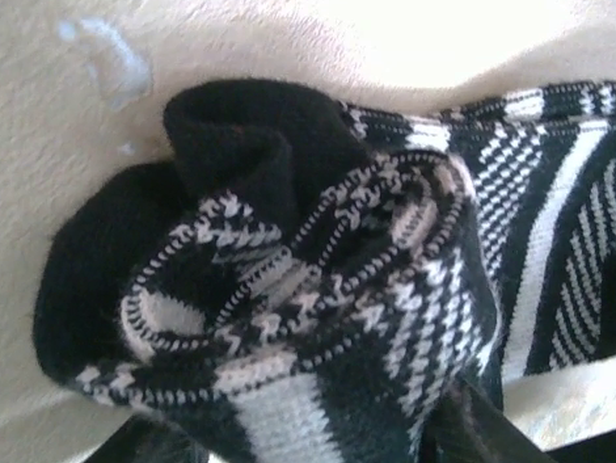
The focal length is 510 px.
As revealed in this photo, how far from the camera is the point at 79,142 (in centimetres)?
7.5

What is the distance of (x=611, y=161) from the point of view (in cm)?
12.7

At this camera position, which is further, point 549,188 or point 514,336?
point 514,336

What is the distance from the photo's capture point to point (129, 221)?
0.250ft

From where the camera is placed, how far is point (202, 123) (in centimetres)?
7.6

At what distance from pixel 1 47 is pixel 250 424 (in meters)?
0.058

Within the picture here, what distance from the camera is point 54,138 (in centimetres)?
7.3

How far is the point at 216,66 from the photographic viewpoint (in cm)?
8.2

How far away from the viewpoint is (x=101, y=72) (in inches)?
2.88

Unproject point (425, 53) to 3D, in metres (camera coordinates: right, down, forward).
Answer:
(0.025, -0.038, 0.106)

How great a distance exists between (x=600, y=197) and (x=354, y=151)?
0.280 feet

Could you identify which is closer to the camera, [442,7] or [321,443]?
[321,443]

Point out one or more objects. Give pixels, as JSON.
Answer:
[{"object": "black-and-white striped sock", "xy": [387, 287]}]

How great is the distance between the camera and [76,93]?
7.2 cm

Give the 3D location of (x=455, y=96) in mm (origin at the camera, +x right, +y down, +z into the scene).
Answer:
(33, -31, 115)

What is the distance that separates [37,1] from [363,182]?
5.3cm

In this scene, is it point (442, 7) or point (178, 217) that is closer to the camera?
point (178, 217)

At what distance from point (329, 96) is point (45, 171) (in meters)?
0.047
